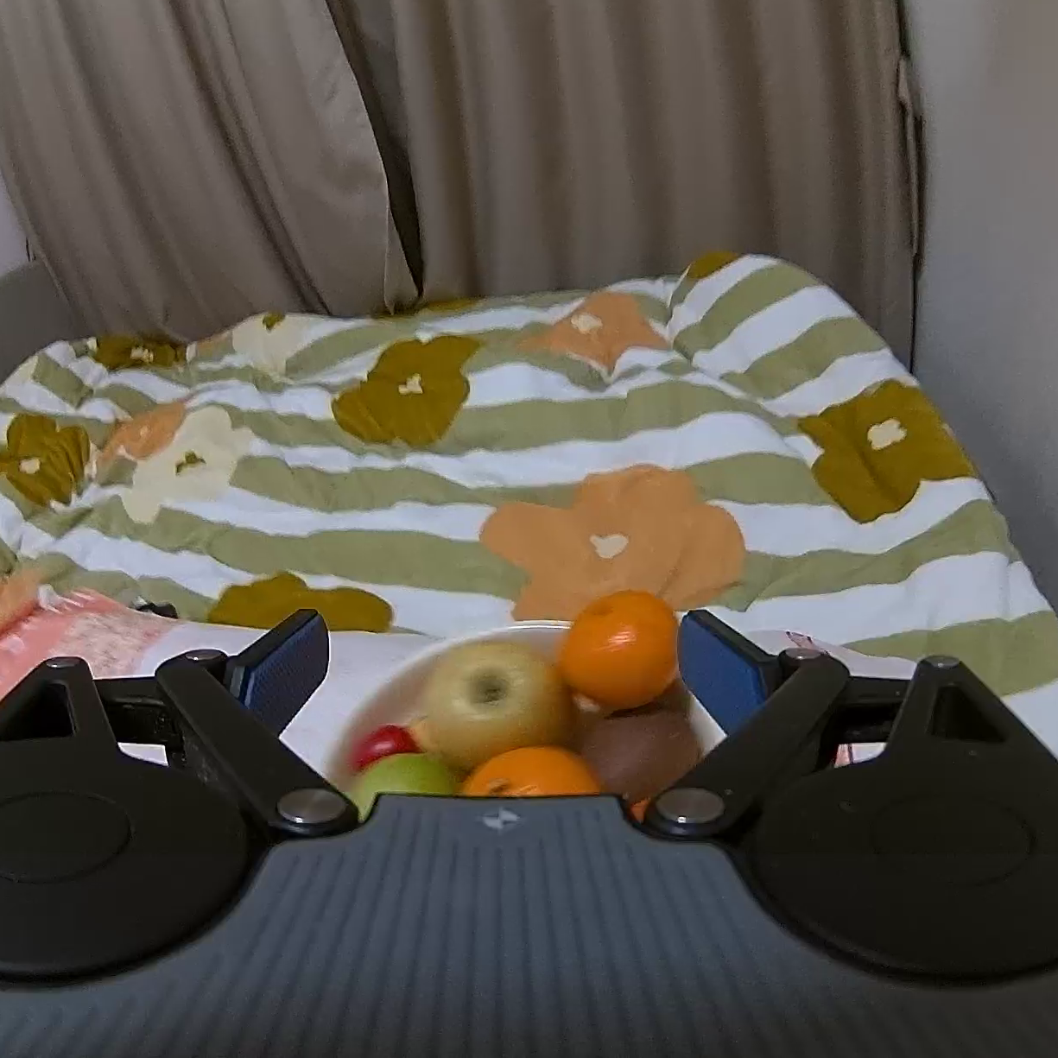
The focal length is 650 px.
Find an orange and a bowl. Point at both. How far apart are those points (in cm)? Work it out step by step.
Orange: pixel (619, 649), depth ≈ 27.8 cm
Bowl: pixel (386, 687), depth ≈ 32.9 cm
Gap across the image ≈ 12.0 cm
Depth gap = 32.9 - 27.8 = 5.1 cm
Distance = sqrt(gap across the image^2 + depth gap^2) = sqrt(12.0^2 + 5.1^2) = 13.0 cm
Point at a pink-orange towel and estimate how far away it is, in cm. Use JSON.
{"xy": [58, 636], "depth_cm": 44.8}
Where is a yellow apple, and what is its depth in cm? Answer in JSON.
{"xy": [496, 692], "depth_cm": 27.9}
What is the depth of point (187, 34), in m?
1.05
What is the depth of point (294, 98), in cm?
103.5
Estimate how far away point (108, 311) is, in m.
1.53
